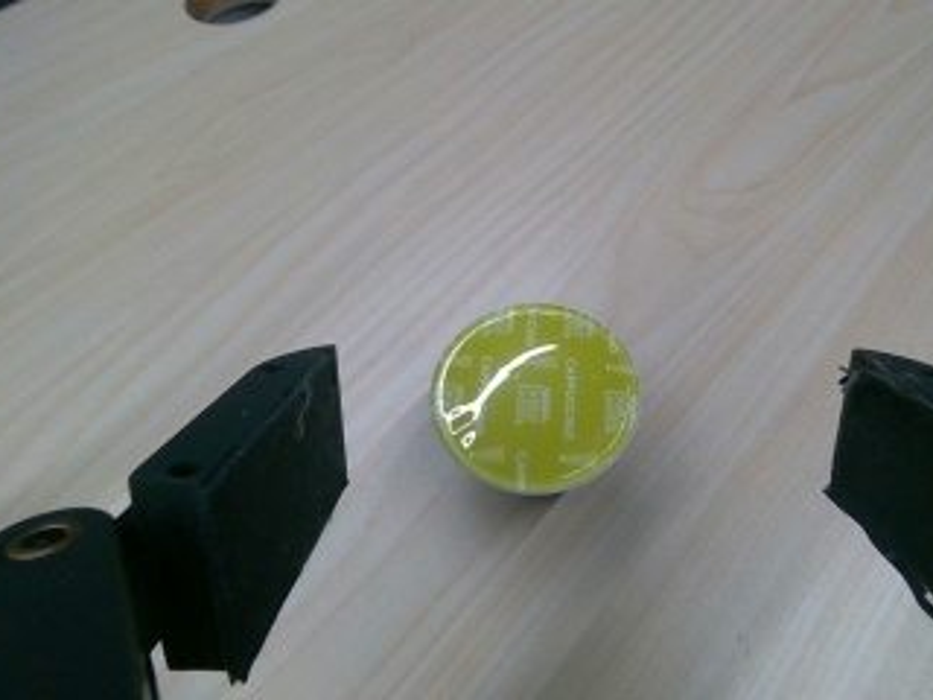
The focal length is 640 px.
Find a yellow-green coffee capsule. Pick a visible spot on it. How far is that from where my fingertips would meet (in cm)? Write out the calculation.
Where the fingertips would meet: at (587, 392), depth ≈ 11.4 cm
Yellow-green coffee capsule: at (535, 386), depth ≈ 15.9 cm
Ahead = object depth − fingertip depth = 15.9 − 11.4 = 4.5 cm
Right of the fingertips ≈ -0.9 cm
Down from the fingertips ≈ 0.2 cm
Distance = √(ahead² + right² + down²) = √(4.5² + (-0.9)² + 0.2²) = 4.6 cm
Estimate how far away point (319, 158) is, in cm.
25.9
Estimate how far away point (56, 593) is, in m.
0.055
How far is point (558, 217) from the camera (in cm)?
24.0
